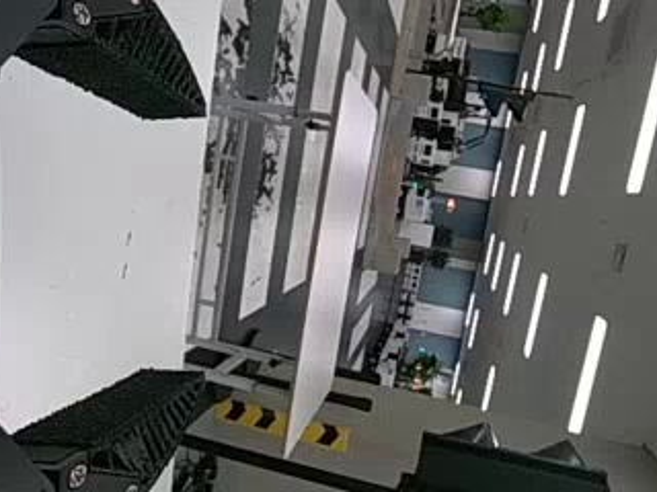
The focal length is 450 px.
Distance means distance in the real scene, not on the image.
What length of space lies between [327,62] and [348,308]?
11.911 ft

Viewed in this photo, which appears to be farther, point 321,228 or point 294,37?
point 294,37

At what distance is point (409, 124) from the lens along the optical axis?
6.85 metres

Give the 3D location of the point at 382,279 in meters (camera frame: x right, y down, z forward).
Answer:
(1.216, 0.743, 9.746)

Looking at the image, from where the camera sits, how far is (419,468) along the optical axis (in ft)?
5.57

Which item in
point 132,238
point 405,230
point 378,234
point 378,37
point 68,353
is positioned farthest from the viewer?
point 405,230

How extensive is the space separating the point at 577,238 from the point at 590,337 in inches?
54.72

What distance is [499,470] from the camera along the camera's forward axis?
1.64m

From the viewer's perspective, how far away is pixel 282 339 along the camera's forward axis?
11.948ft

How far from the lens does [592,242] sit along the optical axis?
449.7 cm

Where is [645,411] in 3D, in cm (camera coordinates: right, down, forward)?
(217.7, 113.9, 284.9)

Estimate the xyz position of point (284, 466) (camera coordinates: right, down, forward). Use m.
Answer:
(-0.163, 0.839, 1.710)

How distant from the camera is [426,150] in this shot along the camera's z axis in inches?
345.61

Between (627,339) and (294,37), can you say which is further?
(627,339)

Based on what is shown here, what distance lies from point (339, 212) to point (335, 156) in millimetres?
222

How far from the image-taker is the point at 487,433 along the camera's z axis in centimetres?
193.0

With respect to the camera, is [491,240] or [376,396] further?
[491,240]

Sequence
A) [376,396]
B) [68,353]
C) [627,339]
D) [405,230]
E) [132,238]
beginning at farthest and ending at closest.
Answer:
1. [405,230]
2. [627,339]
3. [376,396]
4. [132,238]
5. [68,353]

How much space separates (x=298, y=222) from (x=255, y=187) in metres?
0.89

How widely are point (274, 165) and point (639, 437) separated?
3072 mm

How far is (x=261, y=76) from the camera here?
2393 mm

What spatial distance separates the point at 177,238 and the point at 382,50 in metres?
5.25

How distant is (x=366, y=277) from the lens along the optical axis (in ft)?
24.04
